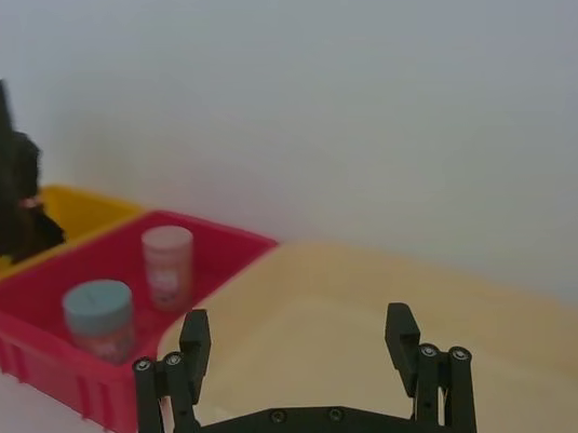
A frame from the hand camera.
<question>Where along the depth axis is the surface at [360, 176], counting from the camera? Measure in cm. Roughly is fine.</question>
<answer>Roughly 43 centimeters</answer>
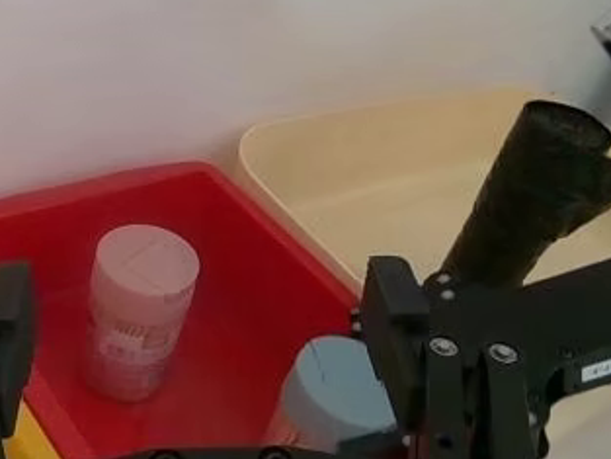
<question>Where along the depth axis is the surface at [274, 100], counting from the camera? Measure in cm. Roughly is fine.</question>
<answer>Roughly 52 centimeters</answer>
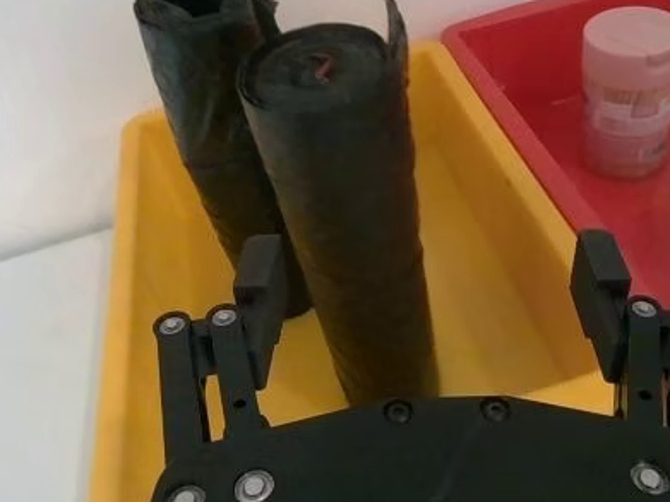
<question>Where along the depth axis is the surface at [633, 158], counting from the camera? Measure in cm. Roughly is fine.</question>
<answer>Roughly 36 centimeters</answer>
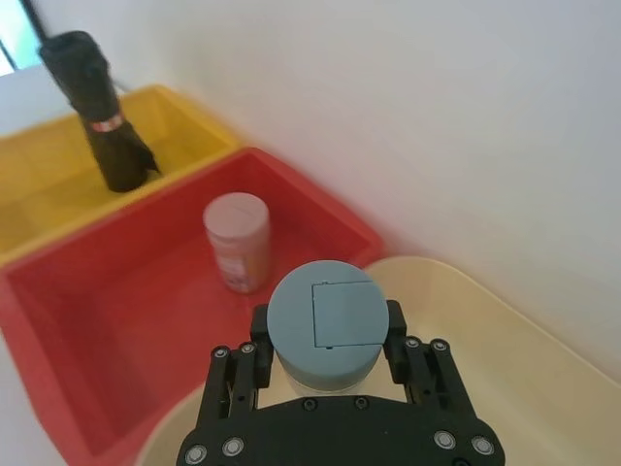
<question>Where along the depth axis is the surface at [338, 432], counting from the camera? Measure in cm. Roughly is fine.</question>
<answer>Roughly 10 centimeters</answer>
